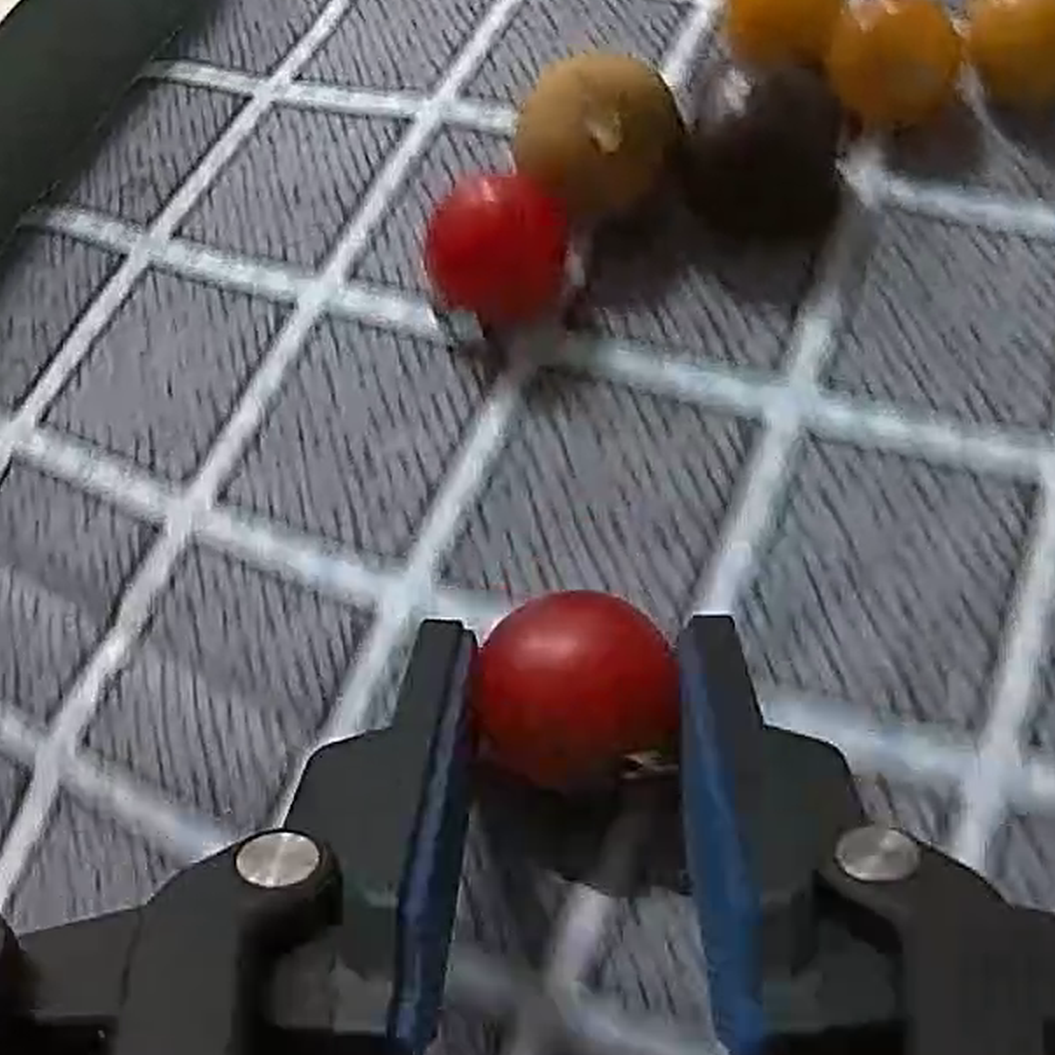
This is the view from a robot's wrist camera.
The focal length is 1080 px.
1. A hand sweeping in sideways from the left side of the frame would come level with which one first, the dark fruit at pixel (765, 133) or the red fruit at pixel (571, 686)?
The red fruit.
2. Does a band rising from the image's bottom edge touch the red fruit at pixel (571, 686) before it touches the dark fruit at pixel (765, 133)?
Yes.
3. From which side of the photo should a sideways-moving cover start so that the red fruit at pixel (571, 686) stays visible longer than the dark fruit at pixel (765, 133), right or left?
Right.
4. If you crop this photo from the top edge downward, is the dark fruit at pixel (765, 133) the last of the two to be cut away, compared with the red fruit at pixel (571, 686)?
No.
